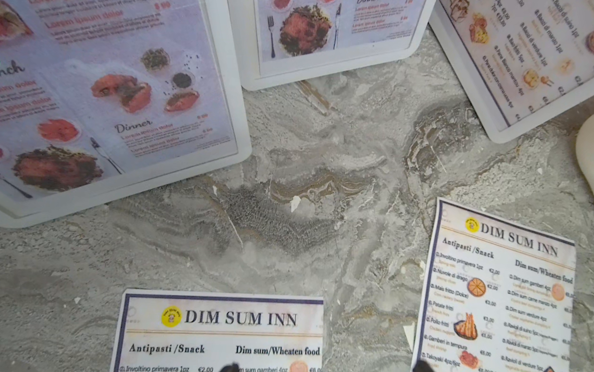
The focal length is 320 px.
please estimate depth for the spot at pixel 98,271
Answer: about 0.228 m
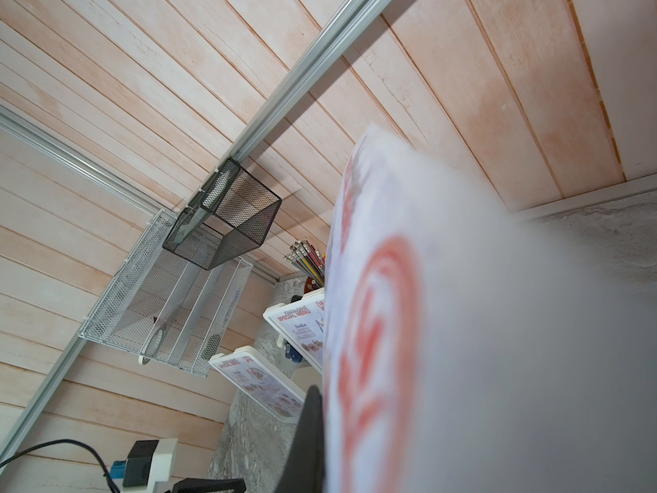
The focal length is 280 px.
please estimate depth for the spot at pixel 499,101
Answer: about 0.350 m
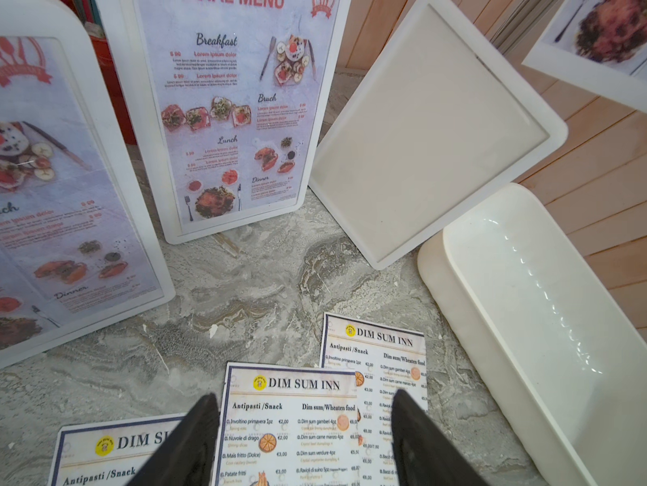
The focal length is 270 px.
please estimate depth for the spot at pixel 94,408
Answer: about 0.208 m
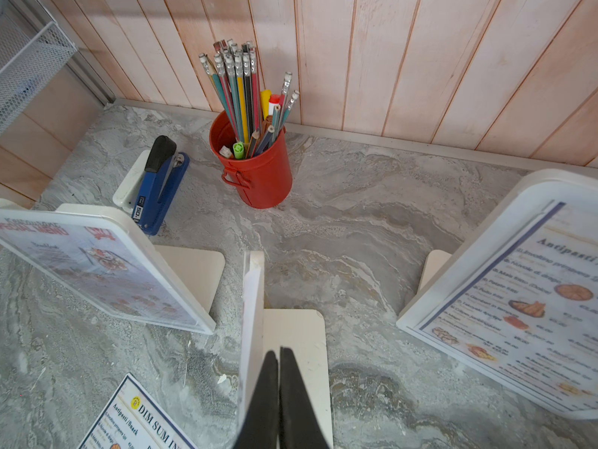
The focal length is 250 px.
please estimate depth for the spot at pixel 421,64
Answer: about 0.340 m
